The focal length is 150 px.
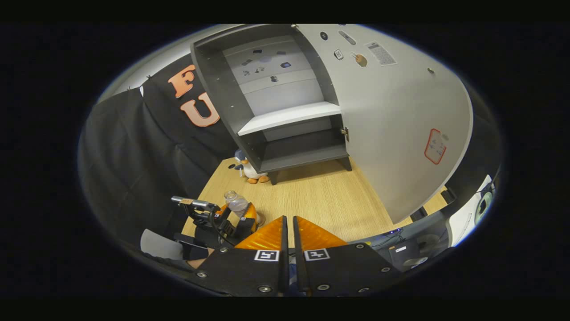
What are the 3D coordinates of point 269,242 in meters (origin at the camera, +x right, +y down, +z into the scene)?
(-0.012, 0.062, 0.085)

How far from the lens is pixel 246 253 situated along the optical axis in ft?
0.211

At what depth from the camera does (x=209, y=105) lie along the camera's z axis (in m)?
0.730

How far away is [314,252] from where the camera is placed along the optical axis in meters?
0.065

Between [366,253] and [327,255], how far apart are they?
23mm

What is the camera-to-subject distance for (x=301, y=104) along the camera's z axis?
2.269 ft

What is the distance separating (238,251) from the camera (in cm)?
6.6

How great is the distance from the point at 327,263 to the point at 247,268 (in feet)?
0.135

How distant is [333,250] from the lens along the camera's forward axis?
0.064 m

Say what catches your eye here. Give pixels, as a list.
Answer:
- bottle (236, 203)
- penguin plush (249, 171)
- grey cabinet (285, 116)

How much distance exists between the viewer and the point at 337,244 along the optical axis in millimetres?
80

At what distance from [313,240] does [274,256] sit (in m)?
0.036

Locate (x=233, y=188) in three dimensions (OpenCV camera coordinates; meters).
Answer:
(-0.268, 0.144, 0.685)
